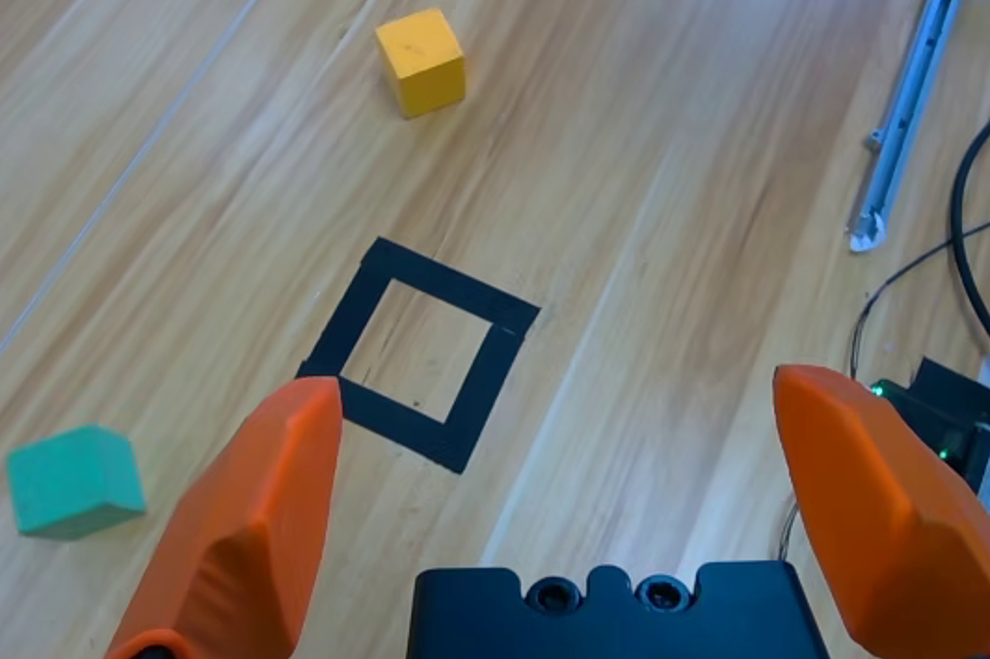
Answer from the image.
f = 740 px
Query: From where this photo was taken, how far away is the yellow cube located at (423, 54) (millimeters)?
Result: About 411 millimeters from the camera.
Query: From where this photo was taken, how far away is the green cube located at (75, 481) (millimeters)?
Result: About 333 millimeters from the camera.
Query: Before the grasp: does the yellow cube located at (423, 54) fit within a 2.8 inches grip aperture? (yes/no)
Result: Yes.
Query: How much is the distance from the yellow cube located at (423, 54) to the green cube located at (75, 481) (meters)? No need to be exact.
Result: 0.28 meters
